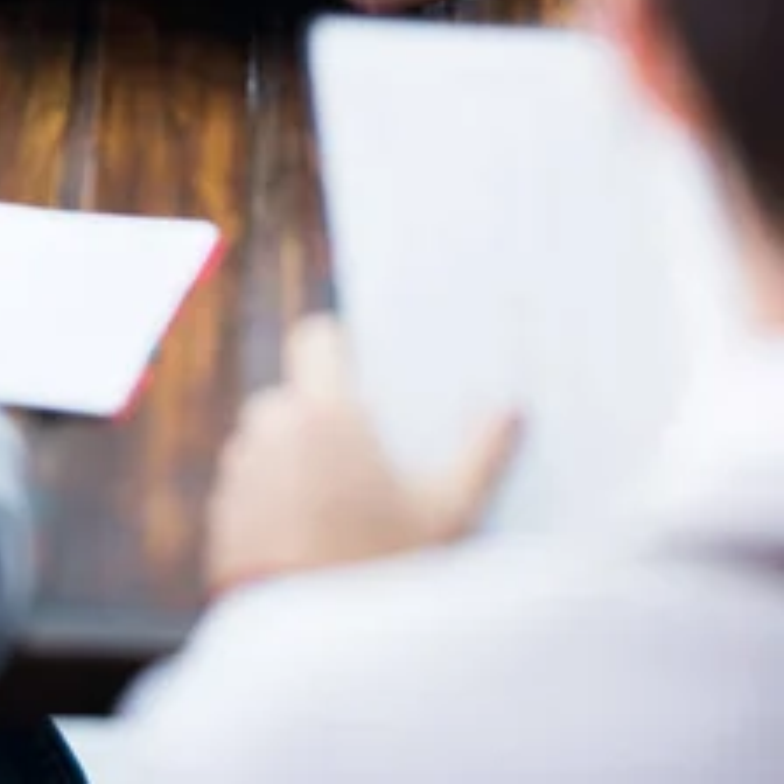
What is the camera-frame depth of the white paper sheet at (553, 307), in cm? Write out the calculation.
Edges: (518, 26), (518, 534)
True size across the view ≈ 19.8 cm
Size in the image = 534 - 26 = 508 px
Focal length ≈ 4870 px
Depth = focal length × true size / size in the image = 4870 × 19.8 / 508 = 189.8 cm
